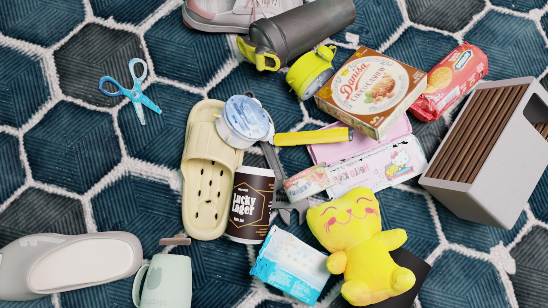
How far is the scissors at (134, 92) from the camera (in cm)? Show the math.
Edge pixels: (129, 60), (161, 113)
Actual size across the view ≈ 11.7 cm
Apparent size = √((161 − 129)² + (113 − 60)²) = 62 px
Focal length ≈ 390 px
Depth = focal length × actual size ÷ apparent size = 390 × 11.7 ÷ 62 = 73.6 cm
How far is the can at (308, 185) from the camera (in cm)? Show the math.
Edge pixels: (285, 192), (330, 172)
Actual size across the view ≈ 8.5 cm
Apparent size = √((330 − 285)² + (192 − 172)²) = 49 px
Depth = focal length × actual size ÷ apparent size = 390 × 8.5 ÷ 49 = 67.7 cm
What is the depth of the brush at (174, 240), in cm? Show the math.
Edge pixels: (159, 240), (191, 240)
Actual size across the view ≈ 5.1 cm
Apparent size = 191 − 159 = 32 px
Depth = focal length × actual size ÷ apparent size = 390 × 5.1 ÷ 32 = 62.2 cm
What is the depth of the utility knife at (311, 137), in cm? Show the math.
Edge pixels: (268, 141), (353, 133)
Actual size across the view ≈ 15.4 cm
Apparent size = √((353 − 268)² + (141 − 133)²) = 85 px
Depth = focal length × actual size ÷ apparent size = 390 × 15.4 ÷ 85 = 70.7 cm
